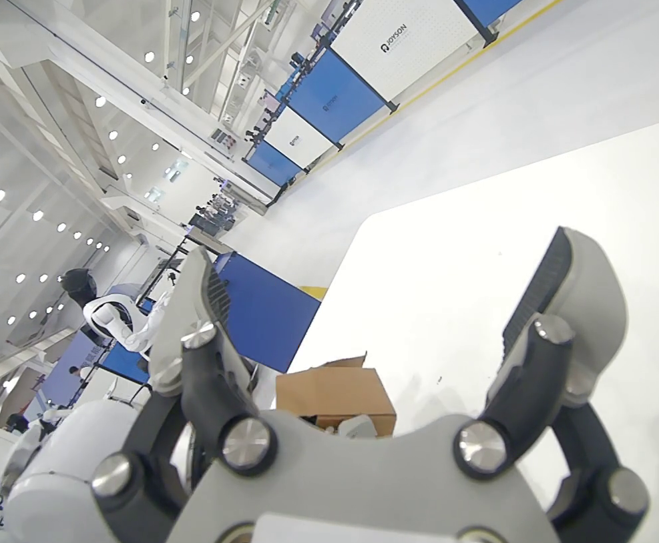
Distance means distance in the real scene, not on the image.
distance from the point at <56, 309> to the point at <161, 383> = 777 cm.
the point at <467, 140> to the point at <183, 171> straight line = 544 cm.
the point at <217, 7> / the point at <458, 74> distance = 447 cm.
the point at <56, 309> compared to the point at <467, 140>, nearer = The point at <467, 140>.
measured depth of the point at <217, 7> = 481 cm.
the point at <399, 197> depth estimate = 241 cm.
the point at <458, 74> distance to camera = 278 cm.
